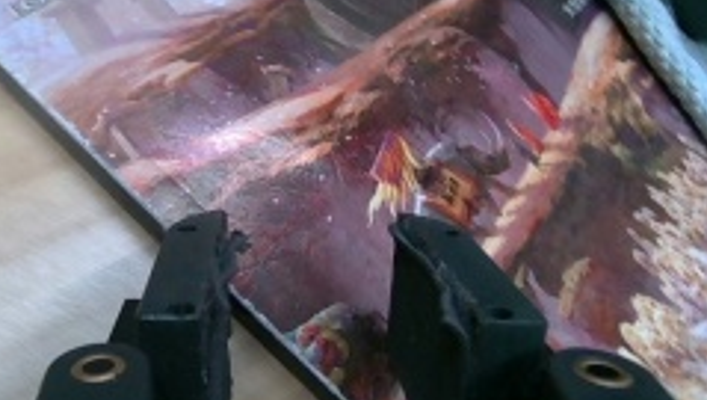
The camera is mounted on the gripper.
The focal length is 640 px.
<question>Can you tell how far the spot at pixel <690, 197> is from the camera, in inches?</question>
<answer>It's about 6.2 inches away.</answer>
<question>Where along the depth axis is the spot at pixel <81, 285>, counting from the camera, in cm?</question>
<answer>I'd say 10.2 centimetres.</answer>
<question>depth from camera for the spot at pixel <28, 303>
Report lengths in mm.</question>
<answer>Estimated at 97 millimetres.</answer>
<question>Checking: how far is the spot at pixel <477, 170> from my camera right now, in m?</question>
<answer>The spot at pixel <477, 170> sits about 0.132 metres away.</answer>
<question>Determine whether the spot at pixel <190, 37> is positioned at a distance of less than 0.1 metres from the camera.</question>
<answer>nope</answer>
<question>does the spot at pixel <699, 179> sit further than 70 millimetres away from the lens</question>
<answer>yep</answer>
